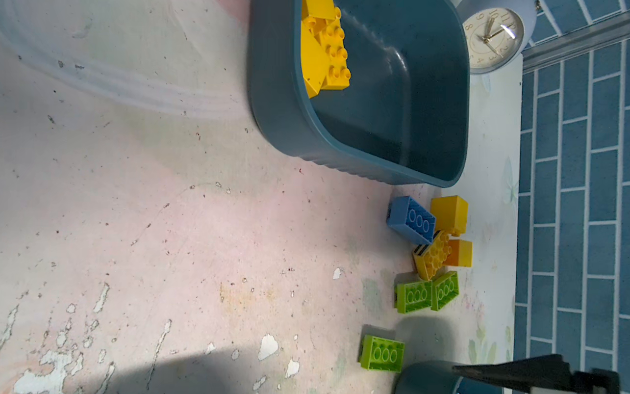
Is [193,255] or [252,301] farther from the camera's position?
[252,301]

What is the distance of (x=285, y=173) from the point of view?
286 millimetres

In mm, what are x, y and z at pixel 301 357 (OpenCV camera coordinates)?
(-13, 136, 283)

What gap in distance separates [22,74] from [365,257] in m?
0.314

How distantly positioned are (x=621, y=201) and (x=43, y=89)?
2.940 ft

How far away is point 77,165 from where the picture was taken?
0.169 m

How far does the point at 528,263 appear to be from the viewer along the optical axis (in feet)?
2.598

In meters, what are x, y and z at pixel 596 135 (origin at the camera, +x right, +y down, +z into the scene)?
(0.530, -0.101, 0.763)

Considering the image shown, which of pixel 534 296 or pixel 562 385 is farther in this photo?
pixel 534 296

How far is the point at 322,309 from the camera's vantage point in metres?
0.308

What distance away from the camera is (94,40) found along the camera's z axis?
185 millimetres

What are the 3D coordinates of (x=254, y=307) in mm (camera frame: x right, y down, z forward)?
(-49, 83, 249)

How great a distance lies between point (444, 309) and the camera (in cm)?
49.6

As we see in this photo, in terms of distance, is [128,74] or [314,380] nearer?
[128,74]

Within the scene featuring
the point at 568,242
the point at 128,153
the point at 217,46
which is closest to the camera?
the point at 128,153

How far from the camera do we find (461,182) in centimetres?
55.8

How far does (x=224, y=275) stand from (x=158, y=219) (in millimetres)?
62

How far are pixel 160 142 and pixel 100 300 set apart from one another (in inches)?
3.88

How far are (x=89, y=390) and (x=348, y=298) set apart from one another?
0.786ft

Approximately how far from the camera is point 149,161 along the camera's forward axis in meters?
0.200

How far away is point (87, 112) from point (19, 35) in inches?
1.68

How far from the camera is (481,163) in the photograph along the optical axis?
2.034ft

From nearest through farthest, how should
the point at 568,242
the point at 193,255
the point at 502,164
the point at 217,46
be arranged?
the point at 193,255
the point at 217,46
the point at 502,164
the point at 568,242
